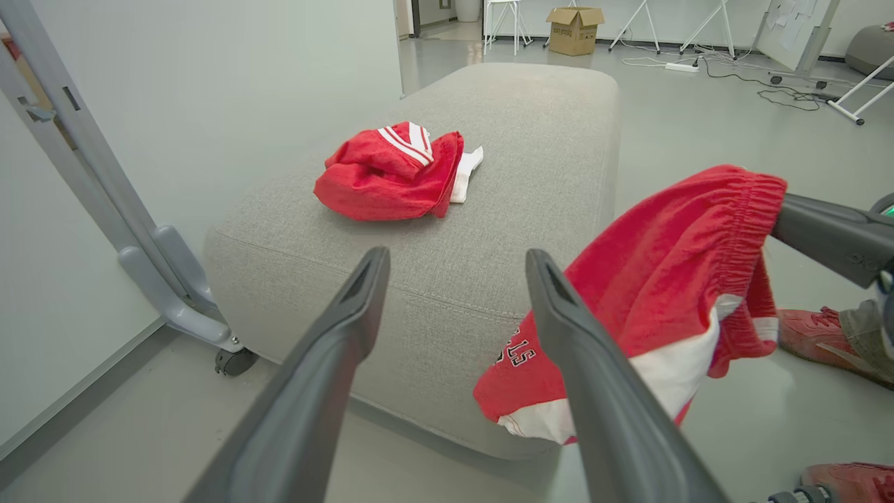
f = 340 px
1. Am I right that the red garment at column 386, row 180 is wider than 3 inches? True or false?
true
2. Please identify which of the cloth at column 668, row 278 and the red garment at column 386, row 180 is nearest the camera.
the cloth
